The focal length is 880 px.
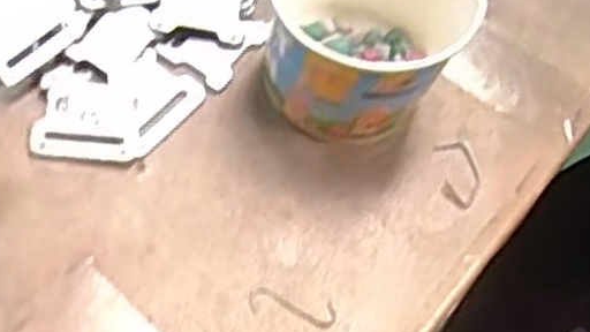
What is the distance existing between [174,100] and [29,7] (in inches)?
3.53

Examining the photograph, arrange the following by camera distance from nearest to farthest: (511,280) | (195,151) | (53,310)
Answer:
1. (53,310)
2. (195,151)
3. (511,280)

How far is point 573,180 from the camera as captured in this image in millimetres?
802

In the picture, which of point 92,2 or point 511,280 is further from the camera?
point 511,280

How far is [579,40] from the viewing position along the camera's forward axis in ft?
1.621

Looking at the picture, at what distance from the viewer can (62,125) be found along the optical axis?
41.6 centimetres

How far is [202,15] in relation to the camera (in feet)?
1.478

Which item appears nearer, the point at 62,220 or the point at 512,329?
the point at 62,220

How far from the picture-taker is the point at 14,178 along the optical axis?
1.311 feet

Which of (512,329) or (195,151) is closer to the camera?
(195,151)

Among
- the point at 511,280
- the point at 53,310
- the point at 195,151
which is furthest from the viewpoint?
the point at 511,280

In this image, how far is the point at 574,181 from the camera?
80.3 cm

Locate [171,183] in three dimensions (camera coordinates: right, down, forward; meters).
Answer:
(-0.059, 0.009, 0.415)

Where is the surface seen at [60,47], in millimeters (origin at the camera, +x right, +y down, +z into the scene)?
(-117, -59, 430)

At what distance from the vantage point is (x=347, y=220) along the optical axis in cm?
42.1

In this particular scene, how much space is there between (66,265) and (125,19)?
133 mm

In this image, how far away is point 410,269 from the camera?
415mm

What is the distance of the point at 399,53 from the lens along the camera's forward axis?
45.7 cm

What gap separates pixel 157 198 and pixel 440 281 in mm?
135

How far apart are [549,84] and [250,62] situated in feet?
0.510

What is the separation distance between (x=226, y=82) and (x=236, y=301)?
116mm

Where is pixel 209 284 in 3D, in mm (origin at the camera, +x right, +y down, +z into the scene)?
(-38, 53, 394)

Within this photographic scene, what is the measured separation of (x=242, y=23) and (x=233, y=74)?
1.15 inches
